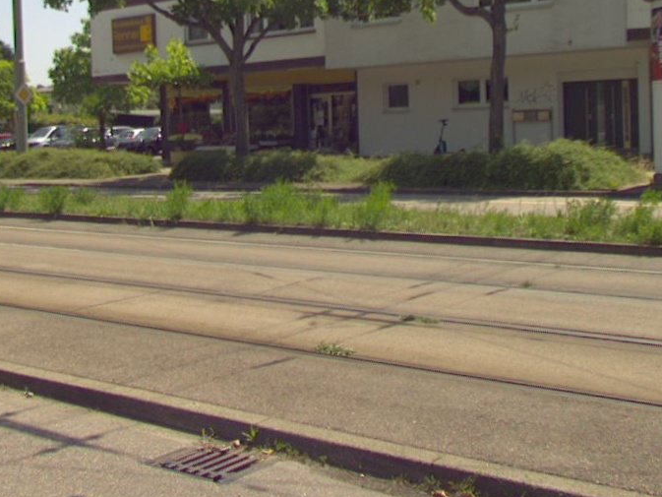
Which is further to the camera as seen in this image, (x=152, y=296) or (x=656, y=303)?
(x=152, y=296)

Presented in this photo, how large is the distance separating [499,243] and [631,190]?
996 centimetres

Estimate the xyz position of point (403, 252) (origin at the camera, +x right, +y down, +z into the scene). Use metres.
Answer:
(0.81, 0.03, 11.55)

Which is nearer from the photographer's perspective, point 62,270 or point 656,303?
point 656,303

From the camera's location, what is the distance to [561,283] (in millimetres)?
9233

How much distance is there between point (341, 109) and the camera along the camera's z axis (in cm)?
3609

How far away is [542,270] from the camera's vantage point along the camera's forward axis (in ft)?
32.9

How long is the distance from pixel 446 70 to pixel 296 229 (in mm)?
21097

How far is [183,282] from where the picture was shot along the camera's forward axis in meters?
9.63

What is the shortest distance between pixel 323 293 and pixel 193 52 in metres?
29.5

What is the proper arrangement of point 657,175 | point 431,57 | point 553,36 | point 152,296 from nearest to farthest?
point 152,296, point 657,175, point 553,36, point 431,57

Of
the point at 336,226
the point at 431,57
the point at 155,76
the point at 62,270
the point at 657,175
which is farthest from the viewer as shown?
the point at 155,76

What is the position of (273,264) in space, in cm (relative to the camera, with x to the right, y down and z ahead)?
(-65, 16, 1098)

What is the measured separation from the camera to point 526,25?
96.0ft

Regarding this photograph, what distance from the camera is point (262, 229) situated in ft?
44.3

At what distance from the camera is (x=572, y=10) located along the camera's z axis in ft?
93.4

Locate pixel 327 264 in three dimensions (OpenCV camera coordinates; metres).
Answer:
(-0.07, 0.16, 10.84)

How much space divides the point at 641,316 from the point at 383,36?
25.4 meters

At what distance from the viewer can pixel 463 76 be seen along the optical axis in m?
32.7

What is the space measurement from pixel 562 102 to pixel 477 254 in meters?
21.3

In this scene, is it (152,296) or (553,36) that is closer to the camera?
(152,296)

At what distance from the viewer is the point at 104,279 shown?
10089mm

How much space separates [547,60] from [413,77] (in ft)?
15.5
